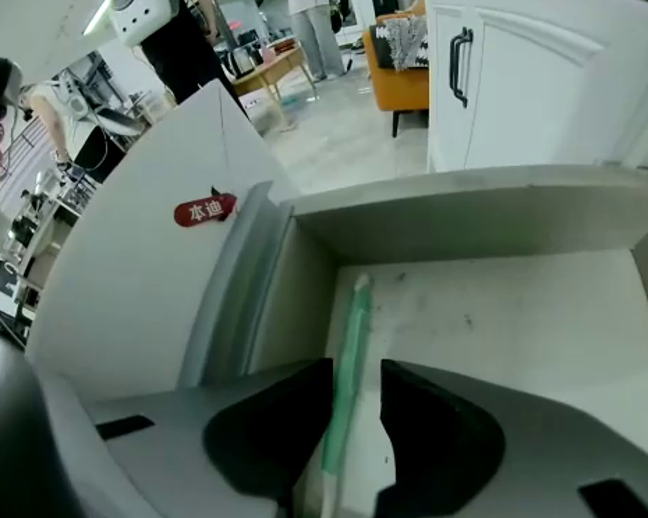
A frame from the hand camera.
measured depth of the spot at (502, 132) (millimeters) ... 159
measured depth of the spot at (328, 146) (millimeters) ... 1153
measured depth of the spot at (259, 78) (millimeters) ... 1172
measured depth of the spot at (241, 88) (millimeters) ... 1243
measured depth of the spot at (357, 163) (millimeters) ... 985
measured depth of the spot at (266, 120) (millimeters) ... 1721
